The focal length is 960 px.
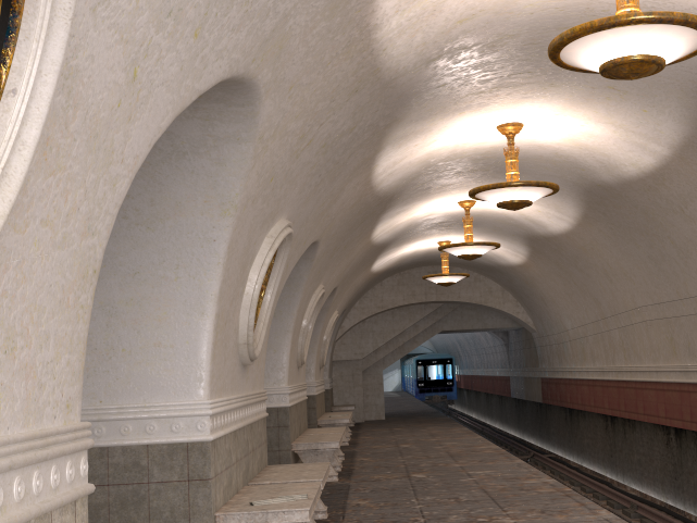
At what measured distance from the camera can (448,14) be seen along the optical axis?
666 centimetres

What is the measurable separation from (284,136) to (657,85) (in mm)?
4085

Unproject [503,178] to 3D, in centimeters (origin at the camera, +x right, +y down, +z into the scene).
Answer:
(222, -118, 1364)

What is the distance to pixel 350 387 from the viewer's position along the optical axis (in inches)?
1034

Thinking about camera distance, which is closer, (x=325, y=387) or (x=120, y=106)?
(x=120, y=106)

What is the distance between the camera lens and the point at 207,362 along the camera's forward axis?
20.7ft

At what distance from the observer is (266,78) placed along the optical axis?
5122mm

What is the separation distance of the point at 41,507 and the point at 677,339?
1214 centimetres

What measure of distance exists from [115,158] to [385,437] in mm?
16622

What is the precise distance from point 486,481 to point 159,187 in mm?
6733

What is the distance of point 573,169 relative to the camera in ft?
40.3

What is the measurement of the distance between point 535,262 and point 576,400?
143 inches

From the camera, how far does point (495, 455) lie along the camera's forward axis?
14.5m

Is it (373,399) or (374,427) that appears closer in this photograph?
(374,427)

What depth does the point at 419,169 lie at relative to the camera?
1187 centimetres

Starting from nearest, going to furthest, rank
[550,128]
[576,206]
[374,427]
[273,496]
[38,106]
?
[38,106]
[273,496]
[550,128]
[576,206]
[374,427]

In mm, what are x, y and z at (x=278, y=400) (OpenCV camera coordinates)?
(-868, 1752, 12203)

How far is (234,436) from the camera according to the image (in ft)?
24.0

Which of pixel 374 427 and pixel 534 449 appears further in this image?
pixel 534 449

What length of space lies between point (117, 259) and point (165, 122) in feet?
7.95

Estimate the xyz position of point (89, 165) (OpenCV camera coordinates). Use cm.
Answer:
(-86, -32, 329)

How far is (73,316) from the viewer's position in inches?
134

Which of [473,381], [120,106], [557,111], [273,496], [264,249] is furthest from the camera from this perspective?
[473,381]
